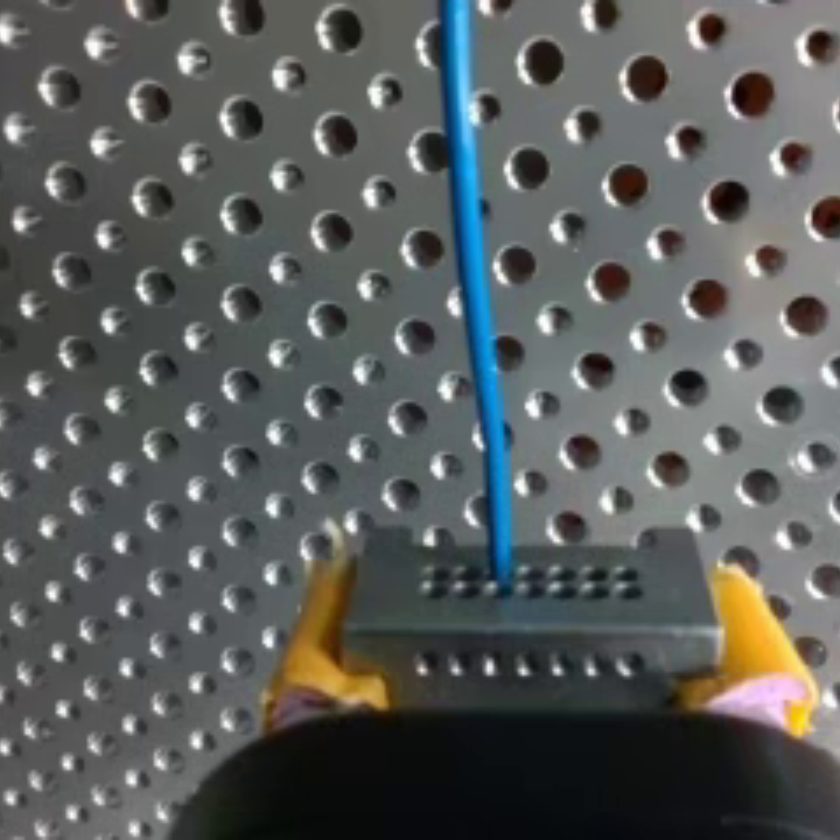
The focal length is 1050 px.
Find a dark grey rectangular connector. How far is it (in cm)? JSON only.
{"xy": [586, 638], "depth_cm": 10.9}
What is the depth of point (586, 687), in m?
0.11
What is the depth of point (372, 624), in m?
0.11
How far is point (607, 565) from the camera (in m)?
0.12
